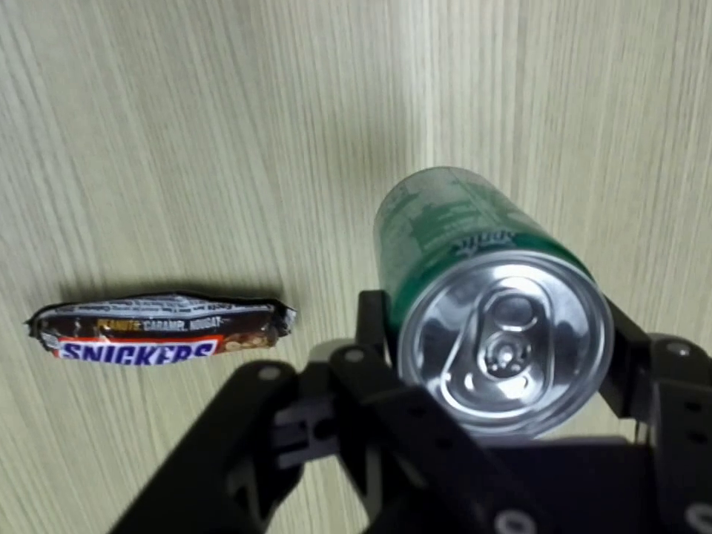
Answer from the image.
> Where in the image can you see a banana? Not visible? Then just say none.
none
